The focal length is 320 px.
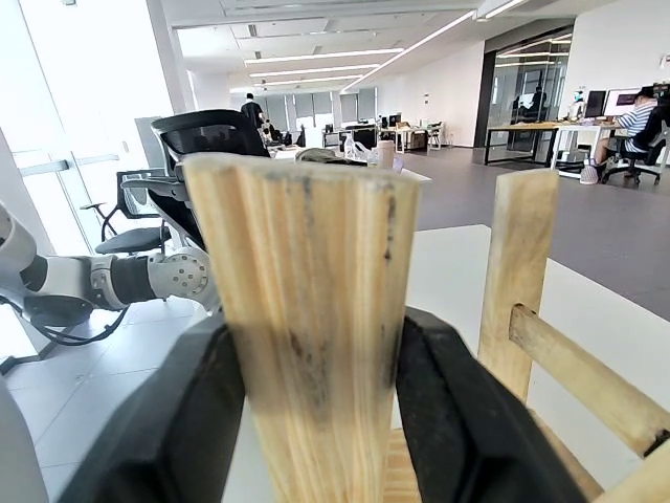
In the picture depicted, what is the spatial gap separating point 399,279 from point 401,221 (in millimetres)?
13

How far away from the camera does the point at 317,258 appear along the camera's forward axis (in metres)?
0.068

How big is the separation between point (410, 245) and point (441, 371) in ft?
0.088

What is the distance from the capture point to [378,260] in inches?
2.68

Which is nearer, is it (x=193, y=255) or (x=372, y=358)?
(x=372, y=358)

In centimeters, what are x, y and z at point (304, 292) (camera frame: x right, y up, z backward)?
(-0.6, -0.3, -7.1)

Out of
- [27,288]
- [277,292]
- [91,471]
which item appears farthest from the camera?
[27,288]

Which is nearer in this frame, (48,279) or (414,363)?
(414,363)

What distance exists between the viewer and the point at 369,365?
7.8cm

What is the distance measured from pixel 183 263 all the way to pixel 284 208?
35.0cm

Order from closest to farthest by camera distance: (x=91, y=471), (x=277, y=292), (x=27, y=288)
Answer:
(x=91, y=471) < (x=277, y=292) < (x=27, y=288)

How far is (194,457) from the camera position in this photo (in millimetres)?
61

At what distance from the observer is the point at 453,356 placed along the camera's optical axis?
0.066m

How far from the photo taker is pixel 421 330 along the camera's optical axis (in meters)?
0.073

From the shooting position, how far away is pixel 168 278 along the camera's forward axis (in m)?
0.372

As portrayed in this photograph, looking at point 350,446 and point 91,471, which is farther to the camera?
point 350,446

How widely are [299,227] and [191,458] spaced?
0.049 m

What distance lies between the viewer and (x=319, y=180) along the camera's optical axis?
63mm

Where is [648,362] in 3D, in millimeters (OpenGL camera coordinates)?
(355, -90, -348)

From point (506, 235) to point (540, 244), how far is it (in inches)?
0.75

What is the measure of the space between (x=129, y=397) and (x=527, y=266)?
192 mm

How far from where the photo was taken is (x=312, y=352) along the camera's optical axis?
77mm

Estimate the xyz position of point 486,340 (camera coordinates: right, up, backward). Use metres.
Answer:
(0.097, -0.037, -0.196)
